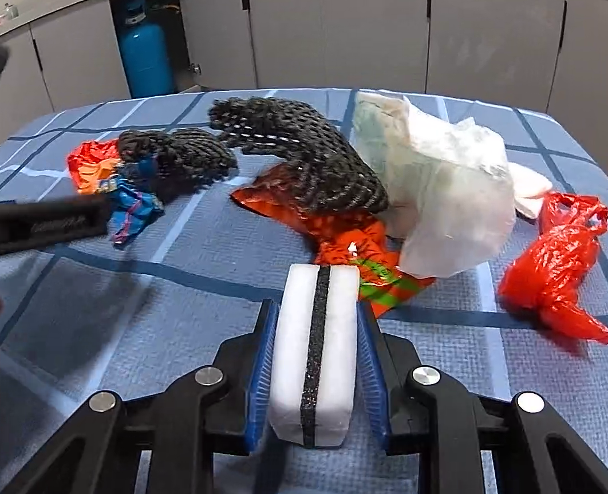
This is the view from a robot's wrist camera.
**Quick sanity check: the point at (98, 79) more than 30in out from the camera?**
yes

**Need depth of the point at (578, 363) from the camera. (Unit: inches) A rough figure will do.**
6

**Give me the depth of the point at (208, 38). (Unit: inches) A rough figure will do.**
60

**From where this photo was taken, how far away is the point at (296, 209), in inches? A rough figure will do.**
9

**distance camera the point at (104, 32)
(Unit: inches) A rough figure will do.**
47

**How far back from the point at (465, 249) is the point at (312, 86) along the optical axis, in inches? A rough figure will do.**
49

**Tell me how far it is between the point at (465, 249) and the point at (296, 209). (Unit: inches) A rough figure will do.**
5

